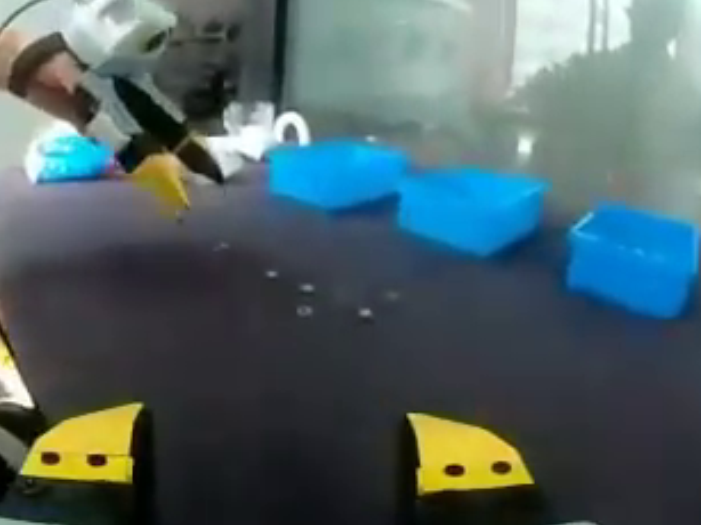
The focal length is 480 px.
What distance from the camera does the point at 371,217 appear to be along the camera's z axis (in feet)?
1.770

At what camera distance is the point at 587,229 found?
1.419ft

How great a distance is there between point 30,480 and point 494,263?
41.8 centimetres

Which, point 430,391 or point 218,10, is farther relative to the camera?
point 218,10

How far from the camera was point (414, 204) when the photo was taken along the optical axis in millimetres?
486

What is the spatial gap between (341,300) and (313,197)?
0.241 m

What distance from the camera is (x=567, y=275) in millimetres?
423

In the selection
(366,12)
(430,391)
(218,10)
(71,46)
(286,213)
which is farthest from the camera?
(218,10)

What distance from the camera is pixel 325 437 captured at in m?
0.215

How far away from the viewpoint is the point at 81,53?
0.994 feet

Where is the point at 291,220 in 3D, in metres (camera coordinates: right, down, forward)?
(-0.062, -0.044, 0.507)

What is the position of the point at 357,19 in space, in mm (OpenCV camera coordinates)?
(23, -467, 856)

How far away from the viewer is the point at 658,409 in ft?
0.770

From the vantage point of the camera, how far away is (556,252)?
483mm

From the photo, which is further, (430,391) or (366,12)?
(366,12)

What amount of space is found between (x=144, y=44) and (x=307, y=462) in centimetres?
32.0

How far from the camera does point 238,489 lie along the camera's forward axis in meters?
0.178

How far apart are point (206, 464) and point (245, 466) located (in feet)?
0.054

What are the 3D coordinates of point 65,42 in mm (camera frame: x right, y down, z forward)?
(-222, -168, 302)

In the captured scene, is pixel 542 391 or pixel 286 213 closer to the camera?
pixel 542 391

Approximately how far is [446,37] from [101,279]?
2.223ft

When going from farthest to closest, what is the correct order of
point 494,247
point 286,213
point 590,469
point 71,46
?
point 286,213, point 494,247, point 71,46, point 590,469

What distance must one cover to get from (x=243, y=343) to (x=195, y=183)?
0.392 meters
